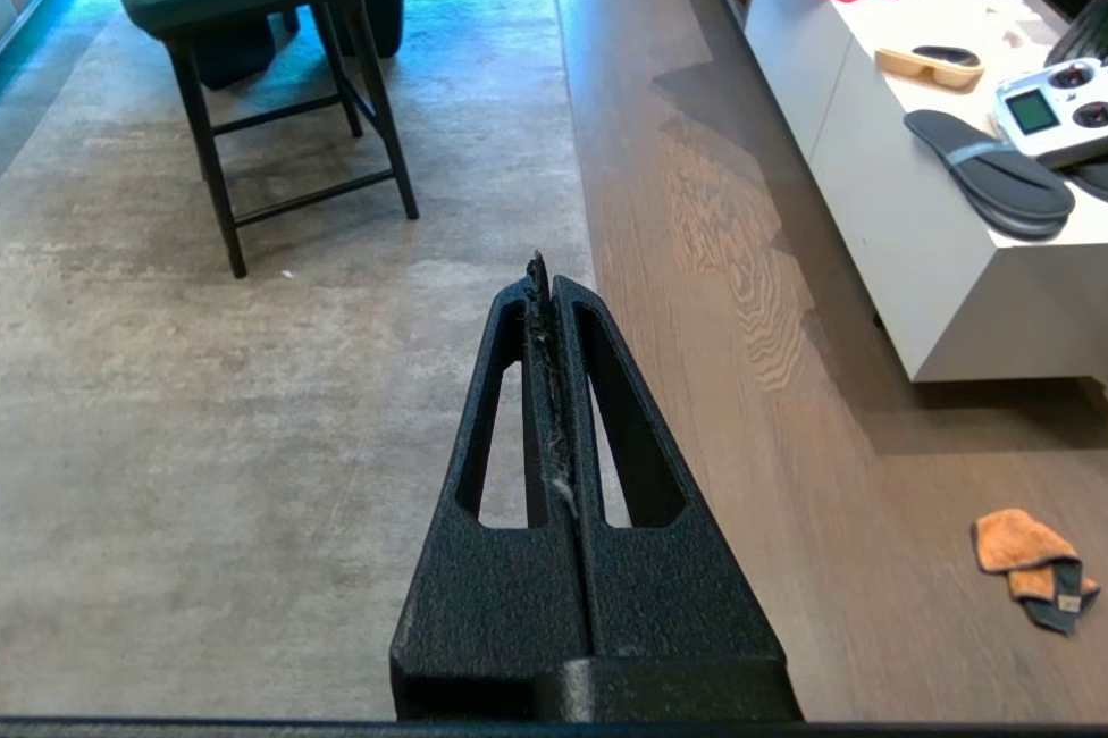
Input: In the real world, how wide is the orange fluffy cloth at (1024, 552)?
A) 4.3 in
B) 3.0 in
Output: A) 4.3 in
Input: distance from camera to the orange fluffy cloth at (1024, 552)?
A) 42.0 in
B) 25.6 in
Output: A) 42.0 in
